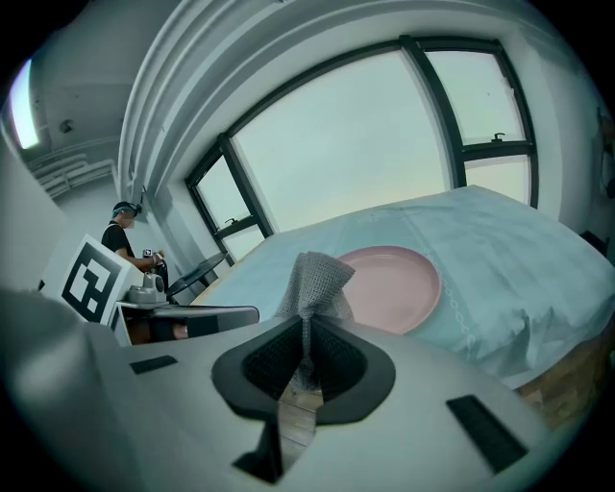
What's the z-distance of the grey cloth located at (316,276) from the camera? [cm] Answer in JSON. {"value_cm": 10.5}
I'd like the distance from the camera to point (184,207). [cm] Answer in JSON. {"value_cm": 154.5}
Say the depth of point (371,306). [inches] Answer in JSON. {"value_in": 9.3}
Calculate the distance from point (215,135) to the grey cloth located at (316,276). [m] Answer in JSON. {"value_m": 1.665}
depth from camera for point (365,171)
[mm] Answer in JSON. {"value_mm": 930}
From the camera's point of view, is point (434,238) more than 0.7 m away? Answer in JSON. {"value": false}
